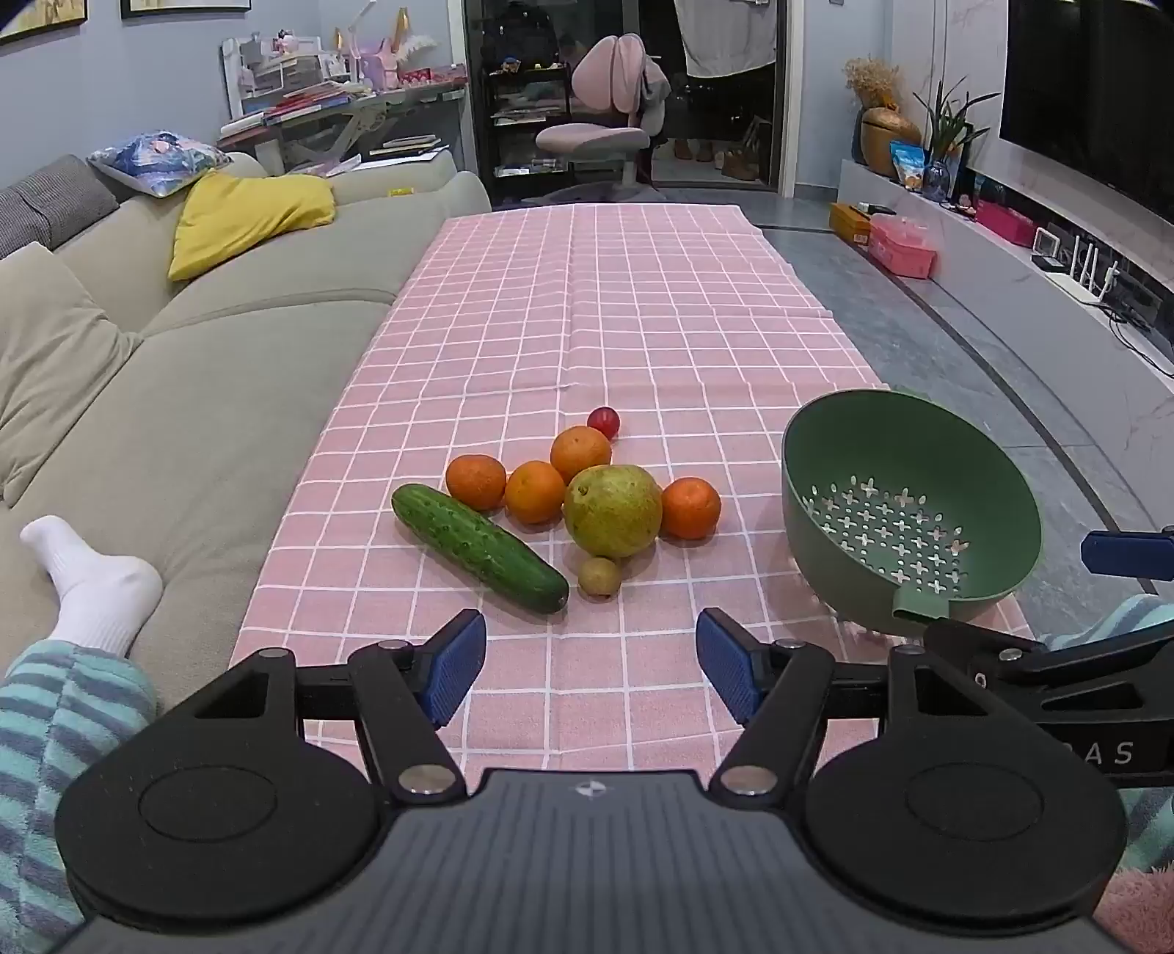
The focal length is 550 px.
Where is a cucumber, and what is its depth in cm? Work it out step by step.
Pixel: (442, 521)
Edge pixels: (465, 568), (495, 524)
Apparent size = √((495 - 465)² + (568 - 524)²) = 53 px
Real size ≈ 3.5 cm
Depth = focal length · real size / apparent size = 550 · 3.5 / 53 = 36.3 cm
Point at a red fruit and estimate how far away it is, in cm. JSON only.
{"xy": [605, 419], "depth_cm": 45.4}
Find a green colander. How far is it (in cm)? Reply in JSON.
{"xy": [910, 518], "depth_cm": 38.2}
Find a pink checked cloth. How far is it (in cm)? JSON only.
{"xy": [670, 316], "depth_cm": 62.8}
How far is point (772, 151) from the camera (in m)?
2.585
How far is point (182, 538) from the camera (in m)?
0.402
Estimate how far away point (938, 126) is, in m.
1.558
